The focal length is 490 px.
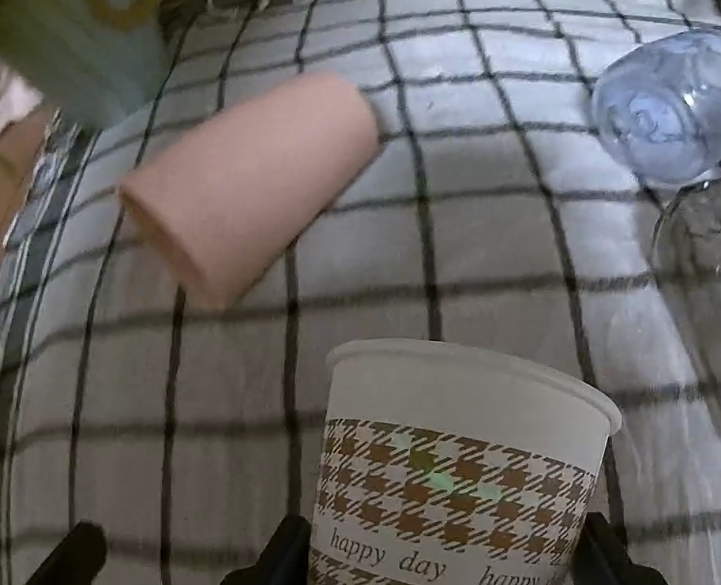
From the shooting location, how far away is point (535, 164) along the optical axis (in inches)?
8.93

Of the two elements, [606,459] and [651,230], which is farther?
[651,230]

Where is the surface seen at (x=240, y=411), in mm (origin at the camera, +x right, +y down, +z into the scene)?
(-50, 47, 192)

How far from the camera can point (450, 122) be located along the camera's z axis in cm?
25.4

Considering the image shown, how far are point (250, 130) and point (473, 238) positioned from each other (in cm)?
10.6

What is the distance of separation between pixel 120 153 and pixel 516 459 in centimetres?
34.4

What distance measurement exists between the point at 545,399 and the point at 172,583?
169 millimetres

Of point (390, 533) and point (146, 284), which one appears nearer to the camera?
point (390, 533)

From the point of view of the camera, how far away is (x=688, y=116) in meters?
0.167

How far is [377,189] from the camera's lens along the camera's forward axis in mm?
235

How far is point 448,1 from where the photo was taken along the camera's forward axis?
1.092ft

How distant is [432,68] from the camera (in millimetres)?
284

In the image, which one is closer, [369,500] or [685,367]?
[369,500]

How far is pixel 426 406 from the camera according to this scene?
0.259ft

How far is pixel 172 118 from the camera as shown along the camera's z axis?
320mm

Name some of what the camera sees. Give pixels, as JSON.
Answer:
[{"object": "bluish clear cup", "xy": [671, 106]}, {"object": "brown houndstooth band", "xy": [442, 564]}]

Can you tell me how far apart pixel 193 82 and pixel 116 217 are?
0.444 ft

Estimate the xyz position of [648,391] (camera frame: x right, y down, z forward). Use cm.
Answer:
(10.9, 3.4, 15.9)
